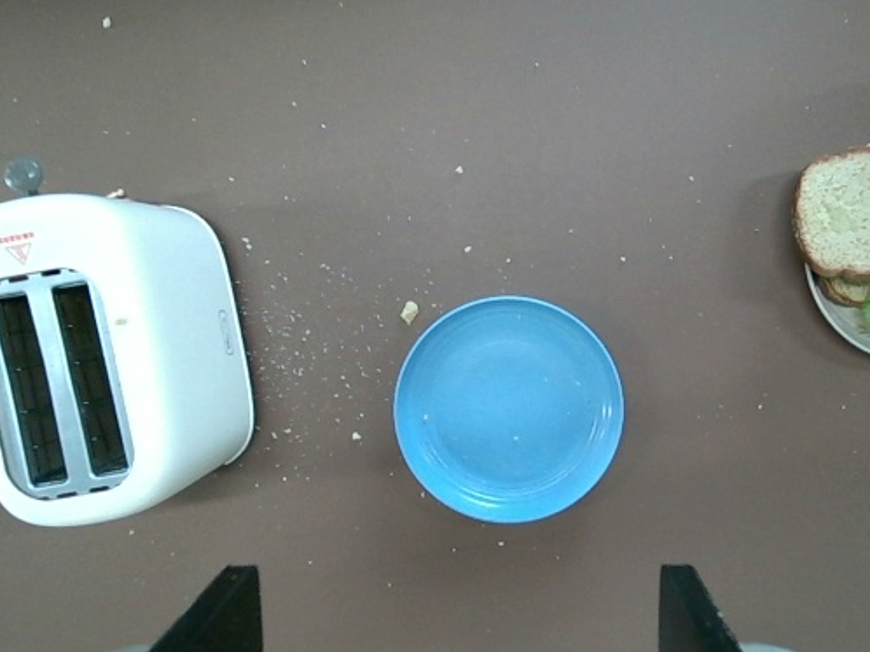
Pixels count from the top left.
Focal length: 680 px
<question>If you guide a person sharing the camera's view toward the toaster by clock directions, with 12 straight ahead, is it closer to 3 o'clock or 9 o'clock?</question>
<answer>9 o'clock.</answer>
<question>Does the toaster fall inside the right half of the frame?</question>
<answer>No.</answer>
